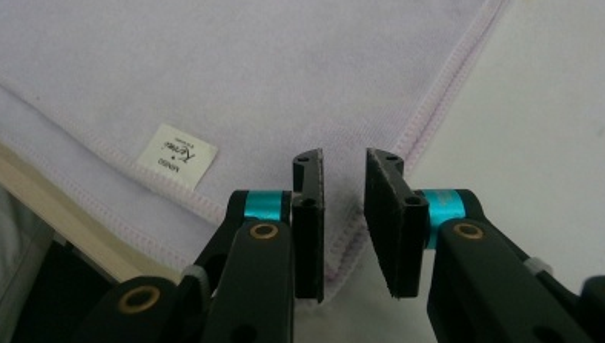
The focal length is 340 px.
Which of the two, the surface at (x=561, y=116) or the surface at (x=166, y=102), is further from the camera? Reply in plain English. That's the surface at (x=166, y=102).
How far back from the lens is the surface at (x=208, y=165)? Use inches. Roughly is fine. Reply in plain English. Roughly 5 inches from the viewpoint.
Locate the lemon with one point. The camera can't see the lemon from here.
